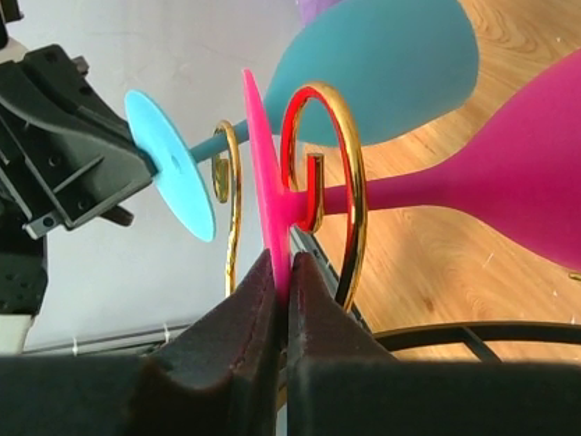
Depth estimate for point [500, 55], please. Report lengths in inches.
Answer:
16.6in
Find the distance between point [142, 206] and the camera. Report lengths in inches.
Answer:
33.6in
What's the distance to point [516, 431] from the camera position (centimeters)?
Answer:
3.1cm
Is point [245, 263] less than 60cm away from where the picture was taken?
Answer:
No
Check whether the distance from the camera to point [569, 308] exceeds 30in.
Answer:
No
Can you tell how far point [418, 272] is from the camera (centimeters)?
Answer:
55.8cm
